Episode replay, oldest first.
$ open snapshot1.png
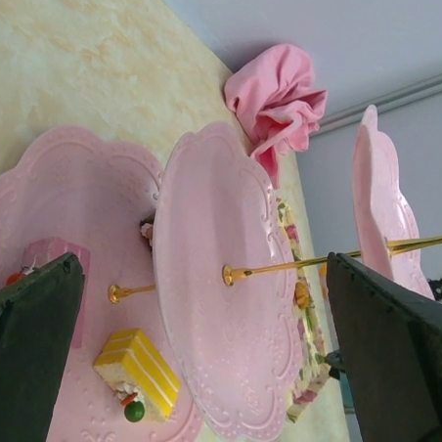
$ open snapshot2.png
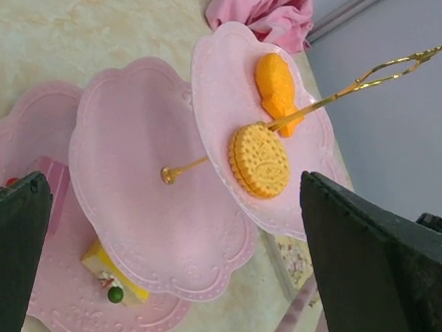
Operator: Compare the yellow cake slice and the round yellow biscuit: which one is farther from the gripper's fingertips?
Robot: the yellow cake slice
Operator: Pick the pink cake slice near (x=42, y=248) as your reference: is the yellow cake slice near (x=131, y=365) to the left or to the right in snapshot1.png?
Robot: right
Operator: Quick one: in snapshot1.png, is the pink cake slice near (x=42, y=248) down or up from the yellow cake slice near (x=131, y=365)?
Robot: up
